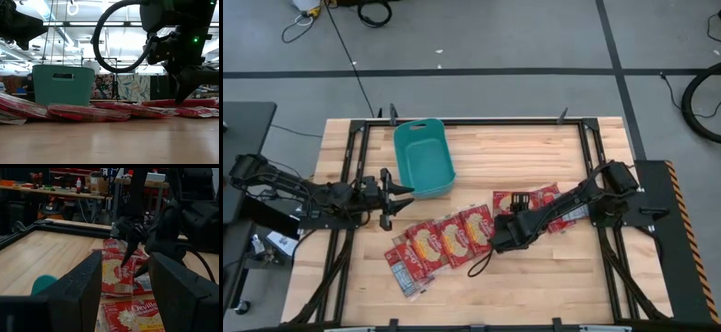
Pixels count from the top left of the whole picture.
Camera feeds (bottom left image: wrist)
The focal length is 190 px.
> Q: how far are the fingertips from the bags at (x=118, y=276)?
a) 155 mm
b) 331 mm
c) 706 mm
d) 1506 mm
b
